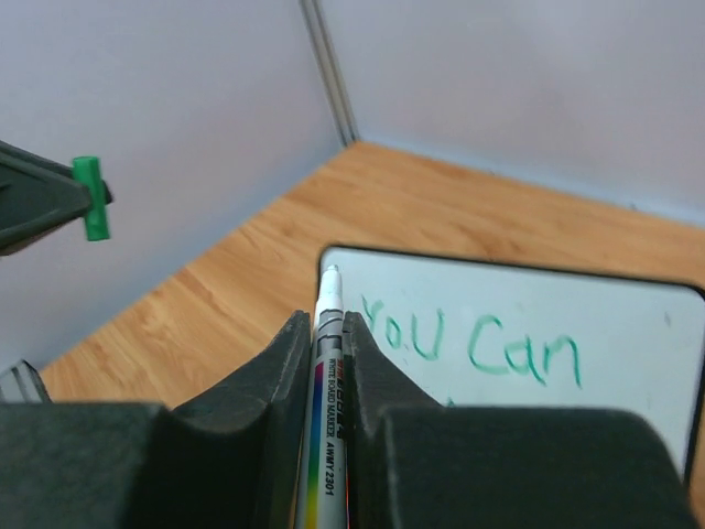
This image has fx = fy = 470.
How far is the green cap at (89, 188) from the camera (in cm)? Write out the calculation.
Real size: about 3.9 cm
Edges: (83, 157), (101, 239)
Size in the image = sqrt((101 - 83)^2 + (239 - 157)^2) = 84 px
Distance from the camera = focal length * real size / size in the image = 470 * 3.9 / 84 = 21.8 cm
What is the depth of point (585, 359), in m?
0.333
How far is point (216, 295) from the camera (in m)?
0.733
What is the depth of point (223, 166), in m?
0.851
